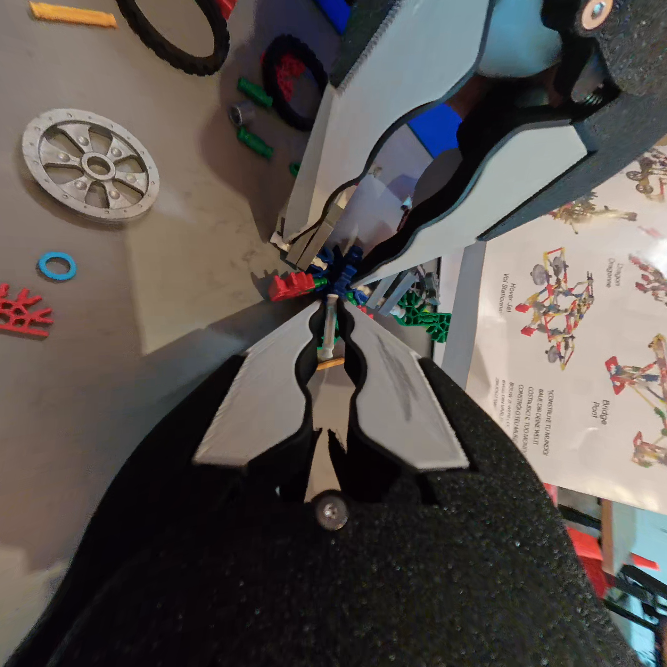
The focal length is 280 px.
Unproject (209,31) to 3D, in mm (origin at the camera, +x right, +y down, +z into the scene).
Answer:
(-60, -145, 135)

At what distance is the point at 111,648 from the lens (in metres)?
0.037

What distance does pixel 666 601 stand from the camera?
2.877 metres

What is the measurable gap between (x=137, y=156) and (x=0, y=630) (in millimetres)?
169

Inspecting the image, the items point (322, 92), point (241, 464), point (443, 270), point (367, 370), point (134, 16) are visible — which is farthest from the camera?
point (443, 270)

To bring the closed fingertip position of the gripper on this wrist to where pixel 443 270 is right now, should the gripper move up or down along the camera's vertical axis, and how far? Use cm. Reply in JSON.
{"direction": "up", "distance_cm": 4.2}

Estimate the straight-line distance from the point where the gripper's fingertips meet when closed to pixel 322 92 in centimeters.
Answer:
13.6

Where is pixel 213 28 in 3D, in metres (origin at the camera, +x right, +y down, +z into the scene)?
(-0.057, -0.146, 0.134)

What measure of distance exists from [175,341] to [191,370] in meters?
0.015

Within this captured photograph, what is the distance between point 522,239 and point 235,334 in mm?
142

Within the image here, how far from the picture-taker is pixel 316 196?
4.32 inches

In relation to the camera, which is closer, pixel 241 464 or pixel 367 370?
pixel 241 464

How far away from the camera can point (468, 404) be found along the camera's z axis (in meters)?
0.078

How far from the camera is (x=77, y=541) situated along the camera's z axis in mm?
101

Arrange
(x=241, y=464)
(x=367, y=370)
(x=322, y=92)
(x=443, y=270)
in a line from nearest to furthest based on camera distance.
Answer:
(x=241, y=464) < (x=367, y=370) < (x=322, y=92) < (x=443, y=270)

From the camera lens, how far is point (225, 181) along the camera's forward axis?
5.44 inches

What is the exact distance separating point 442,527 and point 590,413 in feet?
0.337

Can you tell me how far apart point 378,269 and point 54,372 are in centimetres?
13.3

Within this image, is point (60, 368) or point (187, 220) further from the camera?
point (187, 220)

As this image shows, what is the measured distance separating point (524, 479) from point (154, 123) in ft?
0.589

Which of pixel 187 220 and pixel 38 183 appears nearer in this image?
pixel 38 183

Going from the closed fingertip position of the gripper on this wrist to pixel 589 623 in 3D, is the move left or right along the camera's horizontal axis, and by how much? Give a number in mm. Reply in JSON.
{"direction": "right", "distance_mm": 38}

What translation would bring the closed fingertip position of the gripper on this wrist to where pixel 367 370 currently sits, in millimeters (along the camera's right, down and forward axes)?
(10, 27, -62)

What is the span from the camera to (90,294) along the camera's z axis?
0.346 ft

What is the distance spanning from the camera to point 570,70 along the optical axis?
8.0 cm

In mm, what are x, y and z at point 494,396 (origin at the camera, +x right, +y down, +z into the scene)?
(65, 26, 113)

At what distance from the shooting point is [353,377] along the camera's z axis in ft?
0.360
